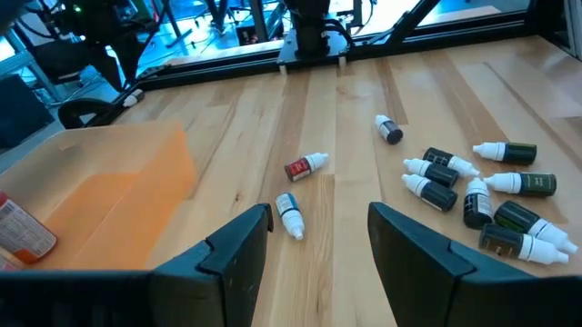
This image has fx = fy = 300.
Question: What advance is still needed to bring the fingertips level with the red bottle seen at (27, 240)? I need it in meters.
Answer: 0.143 meters

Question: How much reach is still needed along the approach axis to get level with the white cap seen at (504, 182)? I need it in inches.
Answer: 5.0 inches

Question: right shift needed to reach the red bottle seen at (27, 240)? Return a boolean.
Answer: false

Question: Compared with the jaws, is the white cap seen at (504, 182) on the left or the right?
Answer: right

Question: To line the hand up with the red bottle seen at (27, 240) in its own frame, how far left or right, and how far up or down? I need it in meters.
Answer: left 0.267 meters / down 0.108 meters

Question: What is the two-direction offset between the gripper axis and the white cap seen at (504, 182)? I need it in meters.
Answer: right 0.165 meters / down 0.040 meters

